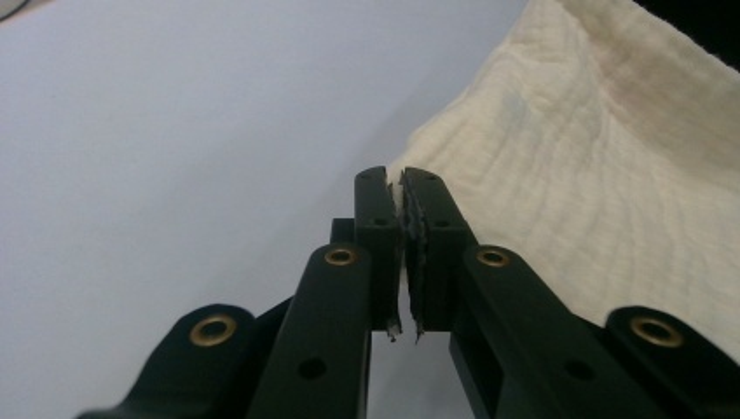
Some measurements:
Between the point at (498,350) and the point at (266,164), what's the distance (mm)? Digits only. 159
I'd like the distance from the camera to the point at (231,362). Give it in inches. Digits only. 2
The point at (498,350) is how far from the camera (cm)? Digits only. 6
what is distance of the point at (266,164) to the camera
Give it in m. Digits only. 0.19
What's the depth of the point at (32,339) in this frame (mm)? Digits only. 147
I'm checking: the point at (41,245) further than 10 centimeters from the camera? Yes
